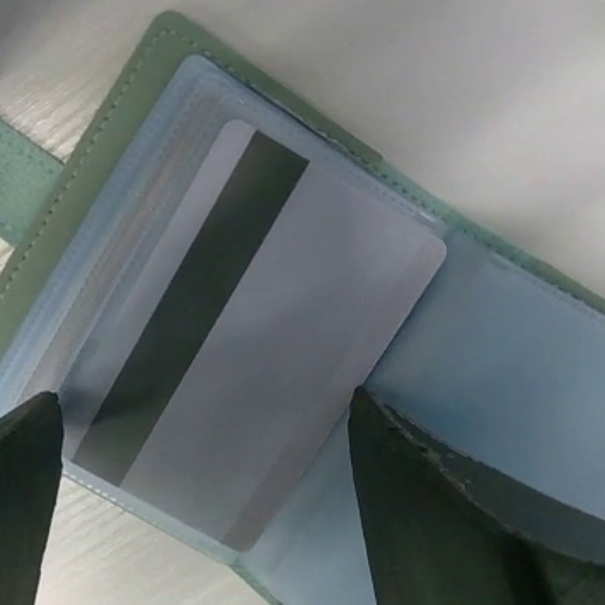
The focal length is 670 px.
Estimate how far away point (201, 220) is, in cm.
14.6
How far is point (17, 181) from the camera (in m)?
0.148
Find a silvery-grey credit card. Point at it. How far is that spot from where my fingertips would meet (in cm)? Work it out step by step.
Where the fingertips would meet: pixel (206, 404), depth ≈ 14.9 cm
Silvery-grey credit card: pixel (244, 324), depth ≈ 14.9 cm
Forward = object depth − fingertip depth = 14.9 − 14.9 = 0.0 cm
Right of the fingertips ≈ 0.8 cm
Down from the fingertips ≈ -1.8 cm
Distance = √(forward² + right² + down²) = √(0.0² + 0.8² + (-1.8)²) = 2.0 cm
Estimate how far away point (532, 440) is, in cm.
14.4
